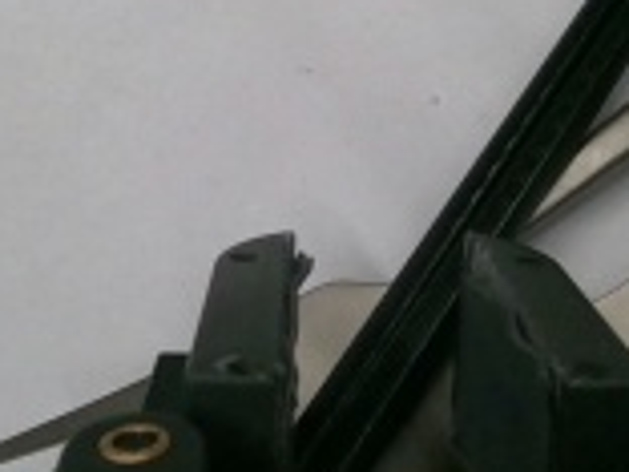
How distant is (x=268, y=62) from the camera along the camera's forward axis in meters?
0.15

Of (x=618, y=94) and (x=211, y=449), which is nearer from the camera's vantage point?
(x=211, y=449)

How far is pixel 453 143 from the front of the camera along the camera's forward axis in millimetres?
134

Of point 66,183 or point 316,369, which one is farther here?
point 66,183

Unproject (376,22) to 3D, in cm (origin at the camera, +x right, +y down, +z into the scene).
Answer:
(1.0, -3.6, 14.7)

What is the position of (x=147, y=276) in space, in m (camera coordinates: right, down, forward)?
(-0.025, 0.006, 0.132)

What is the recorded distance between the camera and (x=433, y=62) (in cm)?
14.1

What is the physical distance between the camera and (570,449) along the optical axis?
6.7 centimetres

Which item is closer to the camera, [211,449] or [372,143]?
[211,449]

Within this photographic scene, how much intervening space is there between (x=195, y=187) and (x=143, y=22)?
0.122 ft

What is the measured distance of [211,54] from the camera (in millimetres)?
149

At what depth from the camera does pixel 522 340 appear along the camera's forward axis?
7.4cm

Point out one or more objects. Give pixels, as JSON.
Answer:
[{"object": "fork", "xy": [74, 425]}]

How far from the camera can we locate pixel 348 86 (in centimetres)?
14.2

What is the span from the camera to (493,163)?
0.13 meters

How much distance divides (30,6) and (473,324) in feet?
0.38

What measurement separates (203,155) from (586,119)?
0.06 m
